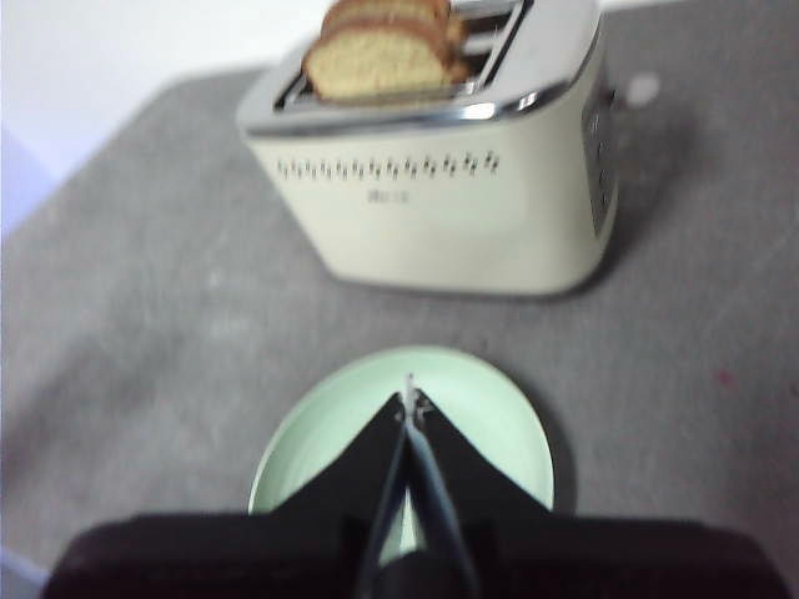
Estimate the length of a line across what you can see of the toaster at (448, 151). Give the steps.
True span ≈ 24.3 cm
Edges: (260, 164), (610, 141)
Span in pixels = √((610 - 260)² + (164 - 141)²) = 351 px
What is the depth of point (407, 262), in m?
0.438
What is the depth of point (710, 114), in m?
0.507
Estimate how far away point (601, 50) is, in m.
0.339
